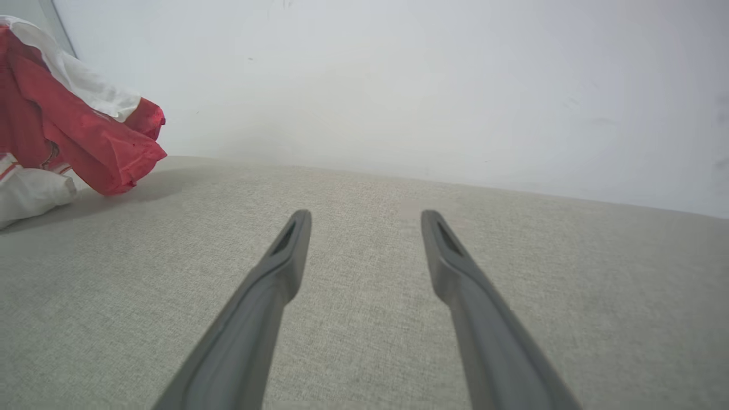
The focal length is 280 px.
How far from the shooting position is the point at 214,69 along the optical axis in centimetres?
61.4

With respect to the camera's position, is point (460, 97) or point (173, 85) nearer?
point (460, 97)

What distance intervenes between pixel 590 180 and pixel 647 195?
3.78 inches

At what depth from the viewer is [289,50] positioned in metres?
0.540

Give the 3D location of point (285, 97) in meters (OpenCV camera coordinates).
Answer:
(-0.168, -0.225, 0.592)

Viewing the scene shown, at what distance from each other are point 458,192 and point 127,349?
1.201ft

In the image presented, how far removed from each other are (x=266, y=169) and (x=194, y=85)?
14.77 inches

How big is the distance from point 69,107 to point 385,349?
39.9cm

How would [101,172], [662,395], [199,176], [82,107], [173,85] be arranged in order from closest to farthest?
1. [662,395]
2. [82,107]
3. [101,172]
4. [199,176]
5. [173,85]

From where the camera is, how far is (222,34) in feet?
1.859

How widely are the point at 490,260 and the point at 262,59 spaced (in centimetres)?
57.1

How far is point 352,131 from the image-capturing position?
583 millimetres

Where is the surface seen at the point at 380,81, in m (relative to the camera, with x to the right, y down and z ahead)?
(0.031, -0.225, 0.515)

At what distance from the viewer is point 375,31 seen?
1.565 feet

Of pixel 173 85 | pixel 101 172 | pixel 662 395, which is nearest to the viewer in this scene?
pixel 662 395

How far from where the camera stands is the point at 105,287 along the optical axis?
23.8 centimetres

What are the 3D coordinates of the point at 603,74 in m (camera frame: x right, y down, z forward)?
(0.362, -0.193, 0.404)

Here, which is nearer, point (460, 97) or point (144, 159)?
point (144, 159)

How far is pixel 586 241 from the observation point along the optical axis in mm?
273

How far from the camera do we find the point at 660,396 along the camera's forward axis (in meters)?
0.150

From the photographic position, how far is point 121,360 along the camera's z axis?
0.185 m

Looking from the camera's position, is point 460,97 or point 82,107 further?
point 460,97

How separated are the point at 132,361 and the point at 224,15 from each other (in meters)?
0.616
